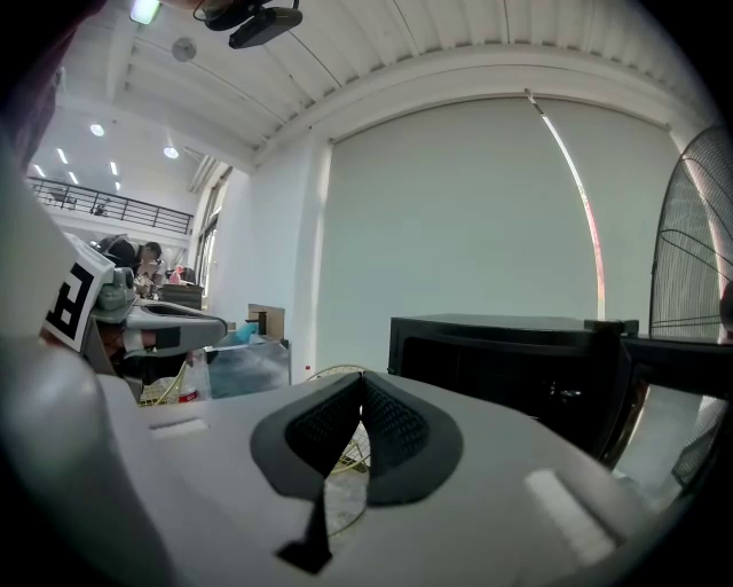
Input: Tell me: the spot at pixel [234, 267] or the spot at pixel [322, 333], which is nearer the camera?
Output: The spot at pixel [322, 333]
Input: Report the depth value at the spot at pixel [354, 233]. I need it in cm.
Output: 120 cm
Input: The spot at pixel [504, 295] — depth in cm?
Output: 72 cm
Input: Determine whether the spot at pixel [296, 166] is located at a distance greater than 63 cm from the camera. Yes or no?
Output: Yes
Input: Give me the depth of the spot at pixel [304, 135]. I need it in cm.
Output: 134 cm
Input: What is the depth value of the spot at pixel [388, 299] in cm?
Output: 104 cm
Input: Checking: how far is the spot at pixel [388, 299] from the spot at pixel [296, 166] in cm?
Output: 141 cm
